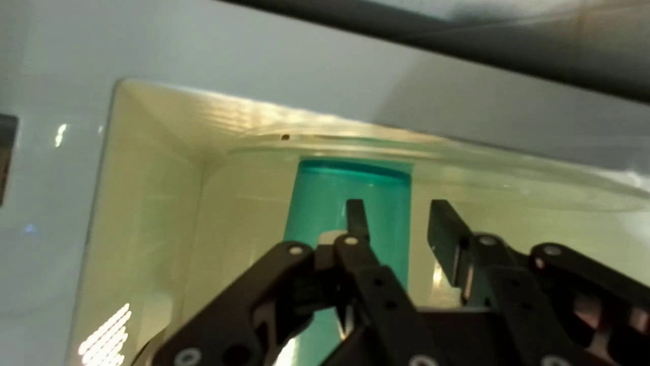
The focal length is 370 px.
distant one of the surface at column 114, row 93, the surface at column 586, row 145: the surface at column 586, row 145
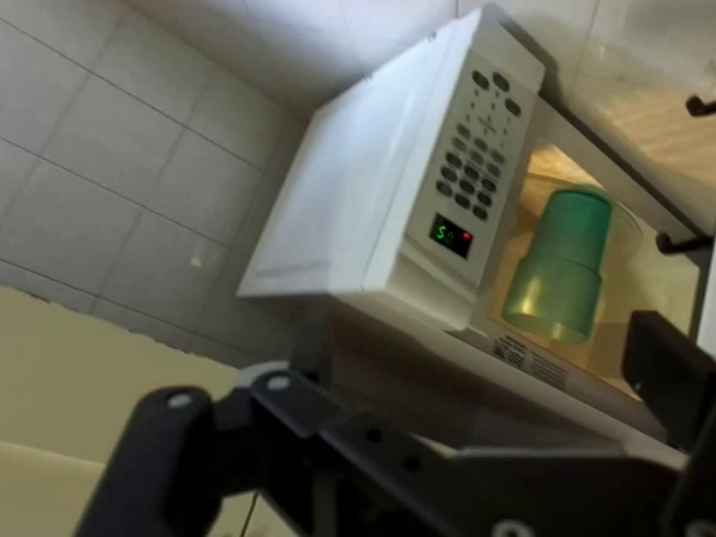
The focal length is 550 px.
distant one of the surface at column 16, row 45, the microwave seen at column 362, row 201: the surface at column 16, row 45
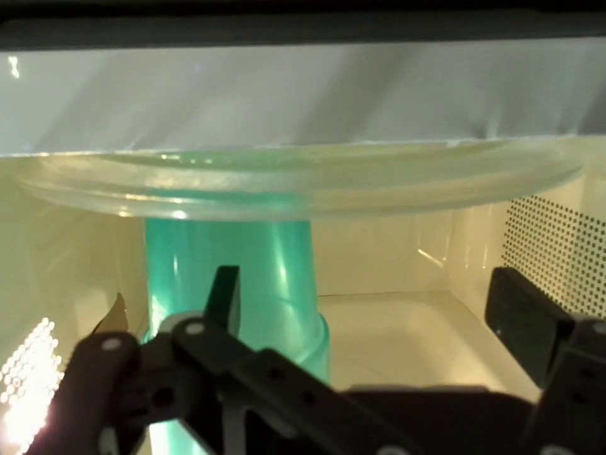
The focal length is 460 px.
distant one of the surface at column 222, row 388, the surface at column 392, row 354: the surface at column 392, row 354
